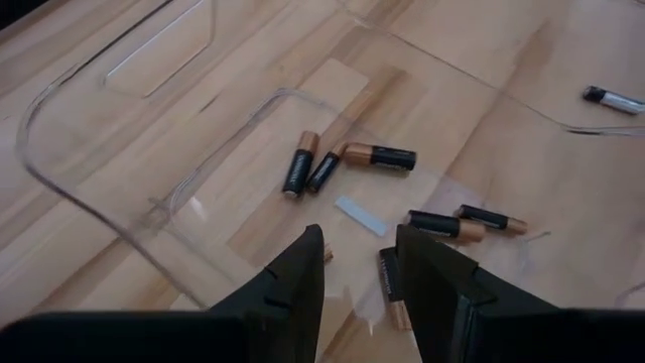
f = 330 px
With scissors working down from the picture's top, which of the black-and-copper battery @ [307, 145] or the dark copper-ended battery @ [500, 222] do they reach first? Answer: the black-and-copper battery
If this photo were mirrored top-to-bottom, would the black-and-copper battery @ [307, 145] appear on the left or right of the dark copper-ended battery @ [500, 222]? Answer: left
If this picture were rotated 180 degrees, would the dark copper-ended battery @ [500, 222] end up to the right or left of the black-and-copper battery @ [307, 145]? Answer: left
